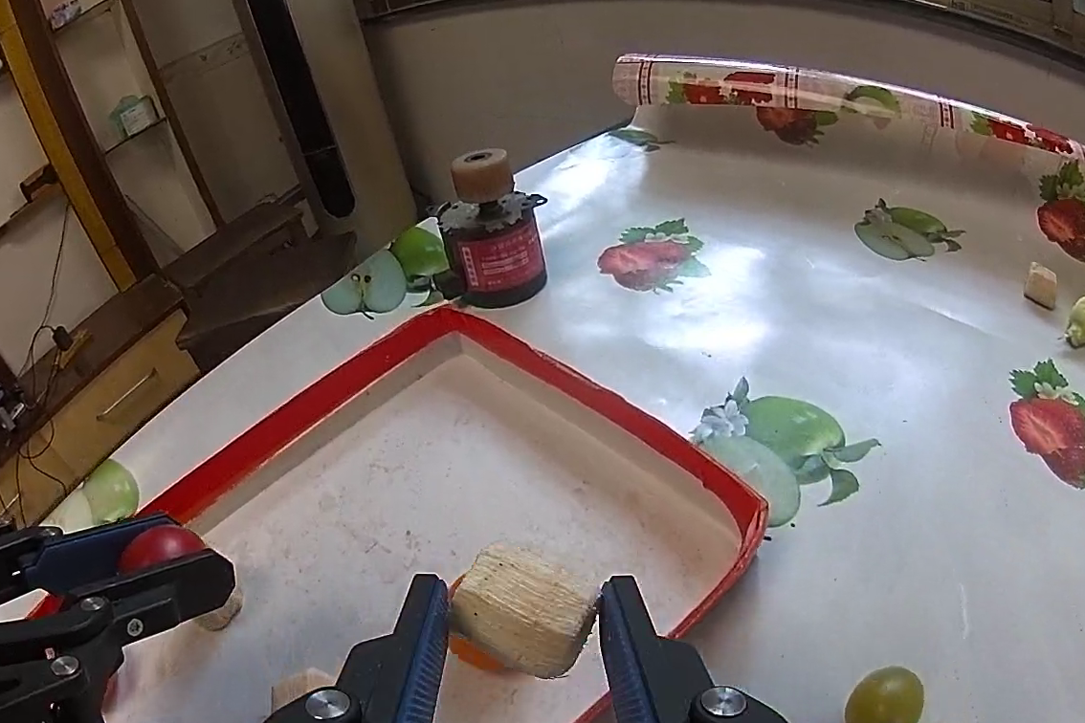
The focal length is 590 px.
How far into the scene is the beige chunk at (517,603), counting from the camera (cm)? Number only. 11
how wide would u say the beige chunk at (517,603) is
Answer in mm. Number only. 29
